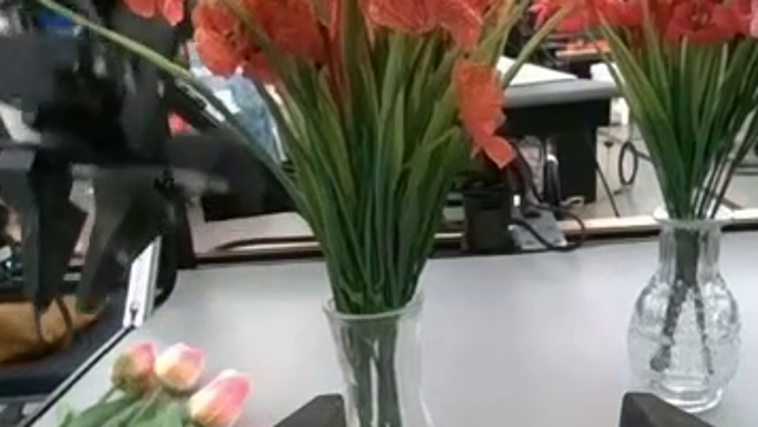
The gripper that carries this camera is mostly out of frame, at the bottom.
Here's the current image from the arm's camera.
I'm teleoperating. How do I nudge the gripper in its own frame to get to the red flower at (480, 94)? 0.5 in right, then 1.7 in up, then 5.5 in forward
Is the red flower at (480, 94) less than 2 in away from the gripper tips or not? No
